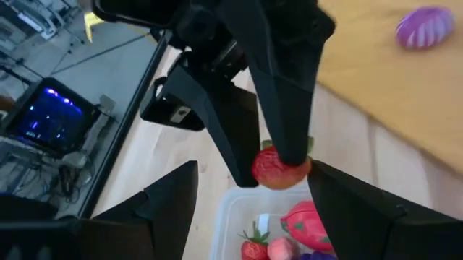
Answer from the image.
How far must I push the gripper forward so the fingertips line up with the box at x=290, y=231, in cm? 9.3cm
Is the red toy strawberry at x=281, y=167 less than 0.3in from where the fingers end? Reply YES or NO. NO
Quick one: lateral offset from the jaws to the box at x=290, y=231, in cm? Right: 4.8cm
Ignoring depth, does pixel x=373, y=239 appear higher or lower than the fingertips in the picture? Lower
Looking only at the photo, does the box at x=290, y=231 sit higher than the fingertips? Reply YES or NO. NO
